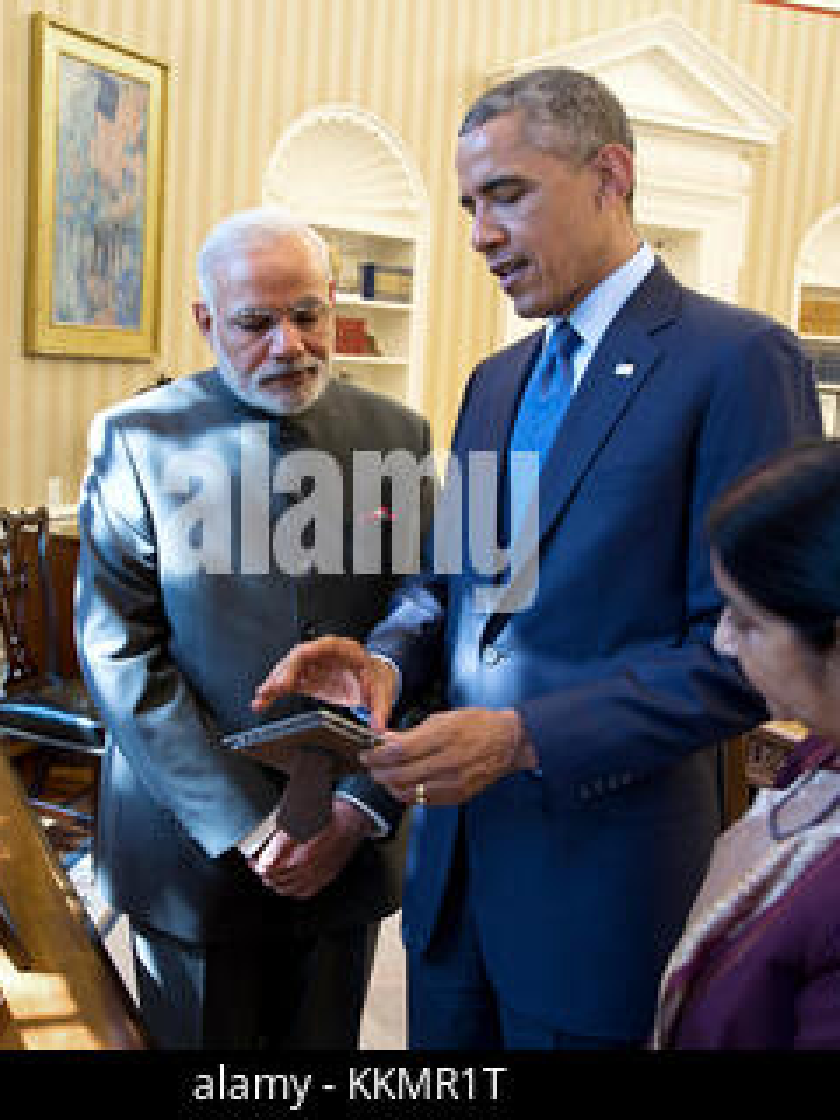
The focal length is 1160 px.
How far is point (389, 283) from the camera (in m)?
6.758
